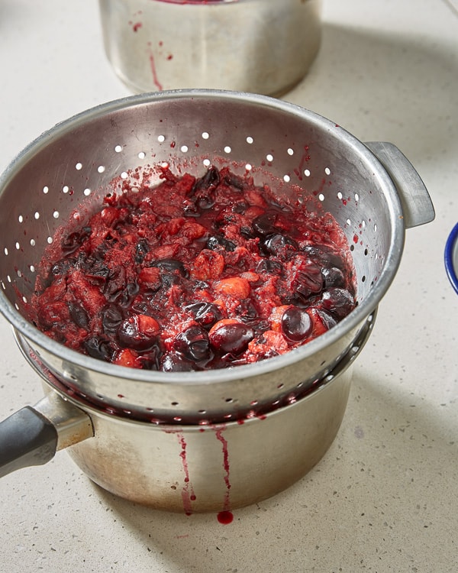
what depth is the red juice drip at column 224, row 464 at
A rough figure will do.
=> Depth: 68 centimeters.
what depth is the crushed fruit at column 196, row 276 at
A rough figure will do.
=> Depth: 79 centimeters.
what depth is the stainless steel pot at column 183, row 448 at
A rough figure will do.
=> Depth: 66 centimeters.
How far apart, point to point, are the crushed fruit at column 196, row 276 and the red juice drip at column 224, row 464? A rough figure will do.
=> It comes to 16 centimeters.
